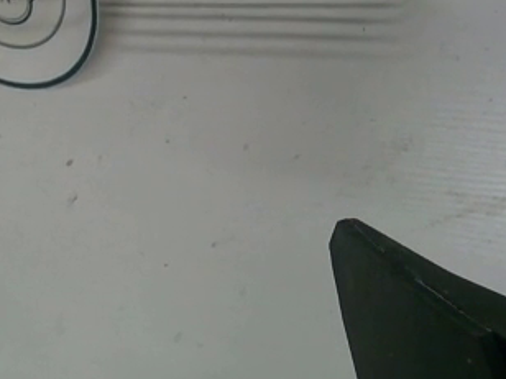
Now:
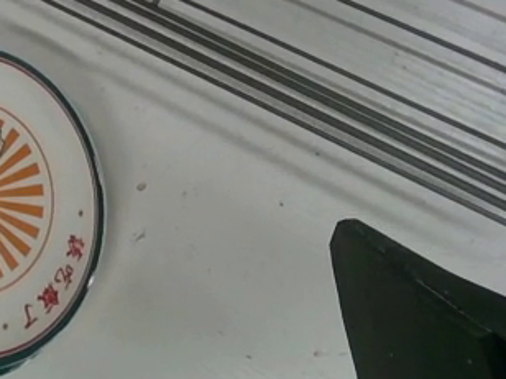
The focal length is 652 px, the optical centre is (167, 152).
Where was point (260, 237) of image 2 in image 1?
[157, 170]
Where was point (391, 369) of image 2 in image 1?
on the gripper
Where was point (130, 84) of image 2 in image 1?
[52, 93]
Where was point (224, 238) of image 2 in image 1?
[132, 180]
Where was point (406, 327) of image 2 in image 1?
on the gripper
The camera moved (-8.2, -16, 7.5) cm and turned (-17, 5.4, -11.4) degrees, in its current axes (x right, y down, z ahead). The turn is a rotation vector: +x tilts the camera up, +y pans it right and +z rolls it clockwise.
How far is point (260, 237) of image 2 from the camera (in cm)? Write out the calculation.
Match in image 1: (157, 170)
Lens distortion: small
Corrected for the turn = (157, 170) rotated by (17, -5.4, 11.4) degrees = (110, -36)
Parallax in y = -36 - 237 = -273 px
Pixels from centre = -36 - 152 = -188 px
Depth = (focal length * move down - pixels from centre * move ahead) / parallax = (652 * (-16) - (-188) * 7.5) / (-273) = (-10432 - (-1410)) / (-273) = -9022 / (-273) = 33.0 cm
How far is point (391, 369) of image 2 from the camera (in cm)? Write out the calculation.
Match in image 1: it moves with the camera, so can't triangulate
Depth ≈ 11.1 cm
